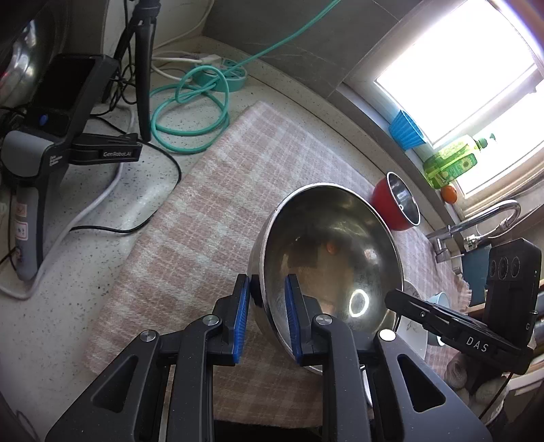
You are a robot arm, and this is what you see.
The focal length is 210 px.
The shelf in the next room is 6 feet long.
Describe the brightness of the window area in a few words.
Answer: Very bright and overexposed
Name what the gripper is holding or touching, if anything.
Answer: A large metal pot or bowl
Which of the blue cup at pixel (x=405, y=129) and the turquoise hose at pixel (x=195, y=133) is the camera farther from?
Answer: the blue cup
For my depth test, please say which of the spot at pixel (x=440, y=299) and the pink checked cloth at pixel (x=218, y=211) is the farther object.
Answer: the spot at pixel (x=440, y=299)
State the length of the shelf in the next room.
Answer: 6 feet
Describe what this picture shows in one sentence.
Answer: A robot's dark gripper is at a large shiny metal vessel on a checked cloth, with a red bowl, a green bottle, a faucet and a bright window to the right and cables and a teal hose to the left.
Which one is less deep in the scene, point (x=216, y=249) or point (x=414, y=180)?
Answer: point (x=216, y=249)
